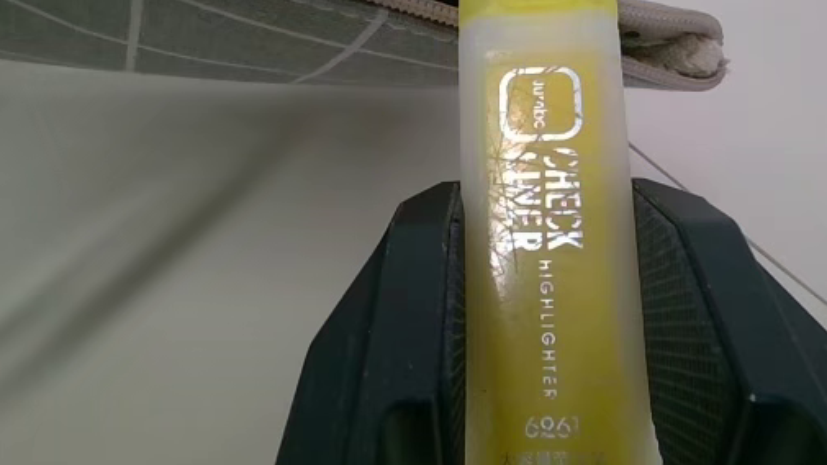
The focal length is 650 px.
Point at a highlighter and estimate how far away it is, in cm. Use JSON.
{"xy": [546, 197], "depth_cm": 8.7}
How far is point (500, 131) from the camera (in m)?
0.09
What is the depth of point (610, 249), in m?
0.08
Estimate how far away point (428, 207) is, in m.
0.09
